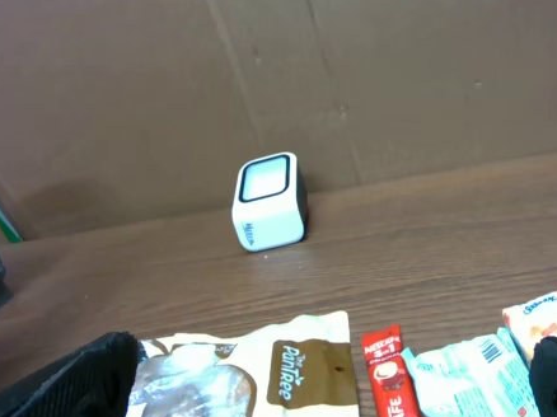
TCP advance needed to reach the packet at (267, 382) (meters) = 0.152
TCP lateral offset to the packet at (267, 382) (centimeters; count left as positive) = +5.2
